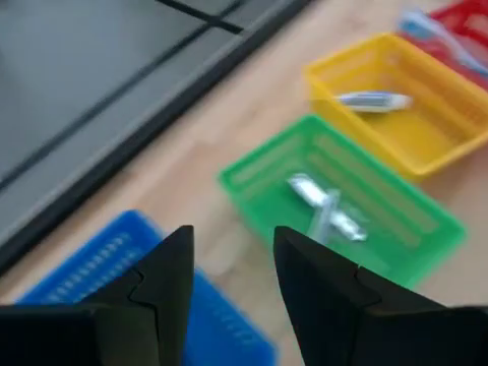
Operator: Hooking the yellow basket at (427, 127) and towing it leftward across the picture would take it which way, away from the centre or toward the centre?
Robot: toward the centre
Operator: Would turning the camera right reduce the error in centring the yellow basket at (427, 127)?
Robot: yes
